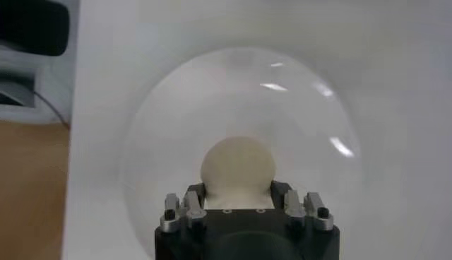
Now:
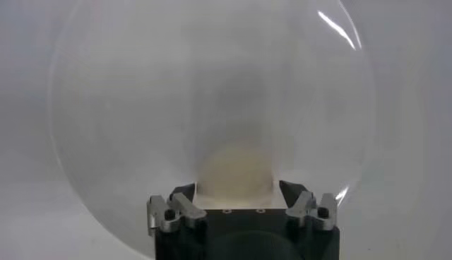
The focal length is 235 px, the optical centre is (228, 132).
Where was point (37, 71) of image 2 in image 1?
[112, 133]
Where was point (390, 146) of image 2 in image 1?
[370, 210]
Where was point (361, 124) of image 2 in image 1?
[348, 191]
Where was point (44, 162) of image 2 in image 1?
[105, 200]
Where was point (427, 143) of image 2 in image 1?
[401, 210]
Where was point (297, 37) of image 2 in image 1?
[302, 122]
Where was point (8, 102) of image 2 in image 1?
[88, 153]
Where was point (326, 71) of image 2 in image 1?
[322, 148]
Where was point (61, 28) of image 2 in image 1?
[133, 104]
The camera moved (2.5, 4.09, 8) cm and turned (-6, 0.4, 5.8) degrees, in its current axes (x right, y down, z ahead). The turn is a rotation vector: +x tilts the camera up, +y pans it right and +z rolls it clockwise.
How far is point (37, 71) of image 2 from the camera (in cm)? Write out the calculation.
Same point in image 1: (112, 133)
Lens distortion: small
With the camera's turn undone = (112, 133) rotated by (6, -0.4, -5.8) degrees = (109, 120)
Parallax in x = 109 - 37 = 72 px
Pixels from centre = 109 - 228 = -119 px
Depth = (focal length * move right - pixels from centre * move ahead) / parallax = (235 * 2.5 - (-119) * 8) / 72 = (587.5 - (-952)) / 72 = 1539.5 / 72 = 21.4 cm
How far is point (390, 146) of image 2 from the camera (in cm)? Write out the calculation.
Same point in image 1: (370, 210)
Lens distortion: small
With the camera's turn undone = (370, 210) rotated by (6, -0.4, -5.8) degrees = (370, 169)
Parallax in y = 169 - 146 = 23 px
Pixels from centre = 169 - 132 = 37 px
Depth = (focal length * move down - pixels from centre * move ahead) / parallax = (235 * 4.09 - 37 * 8) / 23 = (961.15 - 296) / 23 = 665.15 / 23 = 28.9 cm
